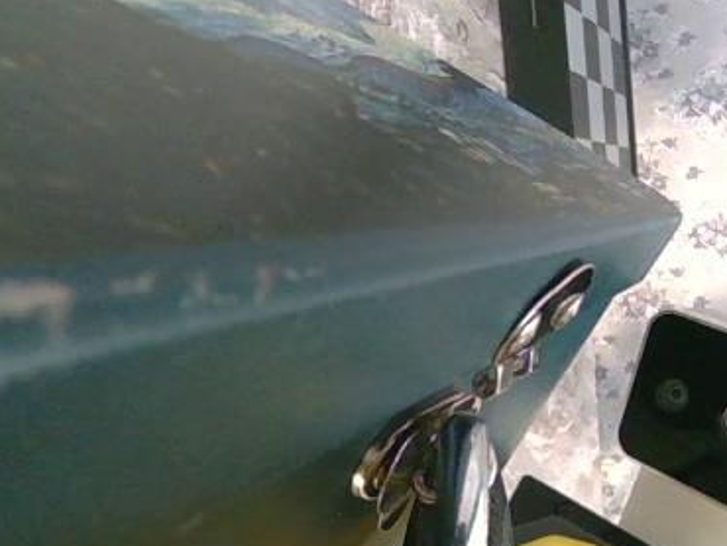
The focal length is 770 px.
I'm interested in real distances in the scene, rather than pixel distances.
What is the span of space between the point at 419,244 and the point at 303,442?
0.022 meters

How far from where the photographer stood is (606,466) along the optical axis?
664 mm

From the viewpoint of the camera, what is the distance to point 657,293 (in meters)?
0.692

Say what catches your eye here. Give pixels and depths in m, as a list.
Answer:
- padlock (456, 527): 0.074 m

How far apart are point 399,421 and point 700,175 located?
657mm

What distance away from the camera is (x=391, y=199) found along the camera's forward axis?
81 millimetres

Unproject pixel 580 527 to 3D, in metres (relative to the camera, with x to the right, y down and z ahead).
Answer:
(0.056, 0.065, 0.189)

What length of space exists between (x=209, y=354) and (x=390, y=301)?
0.021 meters

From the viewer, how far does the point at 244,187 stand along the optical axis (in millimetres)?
66

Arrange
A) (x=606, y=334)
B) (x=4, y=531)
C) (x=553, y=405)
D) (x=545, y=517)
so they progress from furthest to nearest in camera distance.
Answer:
1. (x=606, y=334)
2. (x=553, y=405)
3. (x=545, y=517)
4. (x=4, y=531)

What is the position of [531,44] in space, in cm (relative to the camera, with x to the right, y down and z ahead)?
(10.2, -13.8, 47.1)

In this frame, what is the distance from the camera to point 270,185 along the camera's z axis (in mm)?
69

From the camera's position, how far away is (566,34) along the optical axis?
0.462m

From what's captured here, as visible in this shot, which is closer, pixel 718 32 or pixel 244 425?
pixel 244 425

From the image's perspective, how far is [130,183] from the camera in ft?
0.186

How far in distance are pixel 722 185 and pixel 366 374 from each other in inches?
26.32

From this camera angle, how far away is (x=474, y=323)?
9.1 cm
